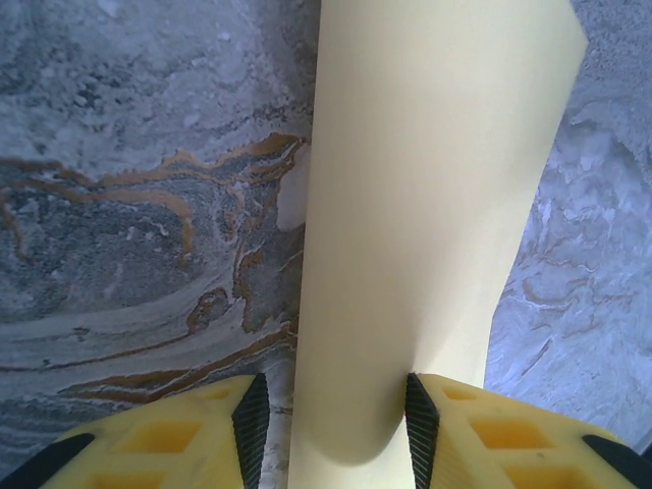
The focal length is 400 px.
to get to the yellow paper at <442, 94>, which way does the gripper go and how far on each axis
Roughly is fine. 25 mm right, 63 mm up, 35 mm forward
